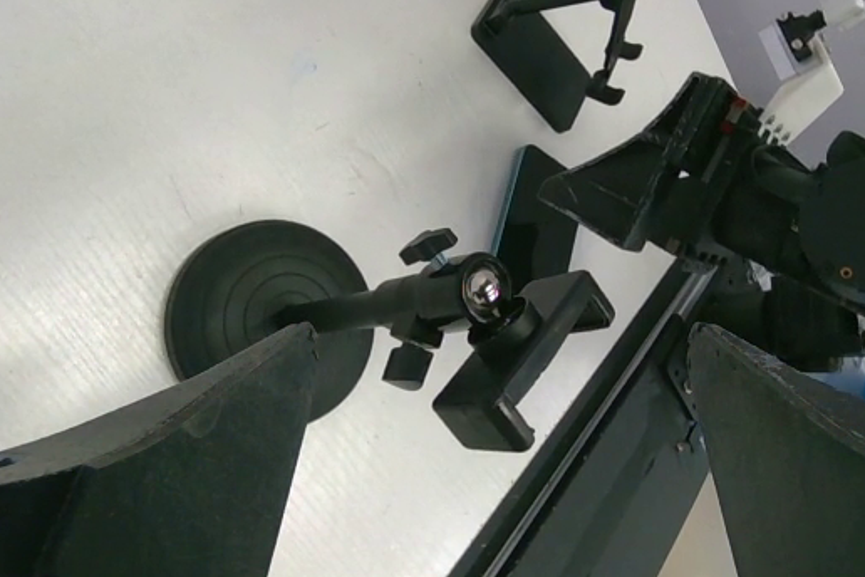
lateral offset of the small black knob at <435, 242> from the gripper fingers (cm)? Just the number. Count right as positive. -2.4
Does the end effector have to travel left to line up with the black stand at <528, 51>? Nope.
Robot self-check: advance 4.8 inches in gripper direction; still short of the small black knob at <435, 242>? Nope.
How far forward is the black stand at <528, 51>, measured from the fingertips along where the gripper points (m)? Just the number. 0.375
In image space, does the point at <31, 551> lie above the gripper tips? Nope.
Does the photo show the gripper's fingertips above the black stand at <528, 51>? Nope.
